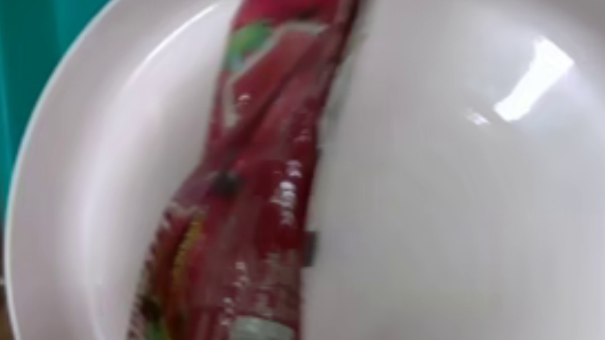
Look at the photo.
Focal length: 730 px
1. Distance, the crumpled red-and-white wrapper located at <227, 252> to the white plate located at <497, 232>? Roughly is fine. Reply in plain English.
The segment joining the crumpled red-and-white wrapper located at <227, 252> and the white plate located at <497, 232> has a length of 7 centimeters.
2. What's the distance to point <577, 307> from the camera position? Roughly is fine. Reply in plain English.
From where the picture was taken, point <577, 307> is about 19 centimeters away.
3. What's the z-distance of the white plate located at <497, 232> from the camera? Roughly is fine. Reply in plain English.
The distance from the camera to the white plate located at <497, 232> is 19 centimeters.
